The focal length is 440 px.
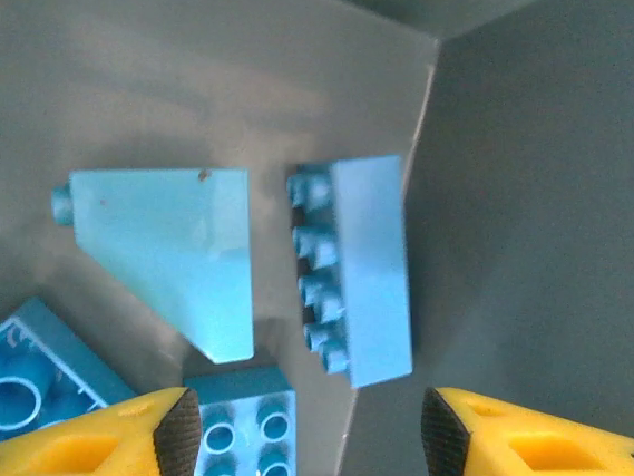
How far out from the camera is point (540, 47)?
0.11m

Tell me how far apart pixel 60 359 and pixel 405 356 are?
9.1 cm

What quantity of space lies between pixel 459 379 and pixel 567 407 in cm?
3.1

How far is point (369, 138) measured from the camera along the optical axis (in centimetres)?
14.7

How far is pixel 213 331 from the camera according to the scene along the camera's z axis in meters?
0.10

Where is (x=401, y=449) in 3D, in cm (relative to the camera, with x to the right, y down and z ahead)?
(2.6, 6.4, 13.1)

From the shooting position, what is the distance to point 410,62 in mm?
148

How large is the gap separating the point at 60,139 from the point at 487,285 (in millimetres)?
119

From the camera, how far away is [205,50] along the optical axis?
0.411ft

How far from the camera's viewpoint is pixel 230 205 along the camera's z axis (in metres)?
0.10

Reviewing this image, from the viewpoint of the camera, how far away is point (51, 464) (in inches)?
2.54

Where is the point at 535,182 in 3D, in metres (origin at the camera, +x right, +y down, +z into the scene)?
(0.053, -0.013, 0.107)

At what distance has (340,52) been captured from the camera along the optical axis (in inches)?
5.49

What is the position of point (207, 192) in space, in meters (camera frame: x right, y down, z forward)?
(-0.025, -0.010, 0.099)

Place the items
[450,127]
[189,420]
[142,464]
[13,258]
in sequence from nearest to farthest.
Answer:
[142,464] → [189,420] → [13,258] → [450,127]

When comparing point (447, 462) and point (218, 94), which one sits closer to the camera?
point (447, 462)

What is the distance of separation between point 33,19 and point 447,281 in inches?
5.15

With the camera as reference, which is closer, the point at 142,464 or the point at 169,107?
the point at 142,464

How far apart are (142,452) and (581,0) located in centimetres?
13.0

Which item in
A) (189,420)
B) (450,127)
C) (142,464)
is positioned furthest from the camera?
(450,127)

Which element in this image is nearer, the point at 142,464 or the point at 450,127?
the point at 142,464

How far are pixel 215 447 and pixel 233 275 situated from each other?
52 mm

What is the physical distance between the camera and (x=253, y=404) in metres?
0.12
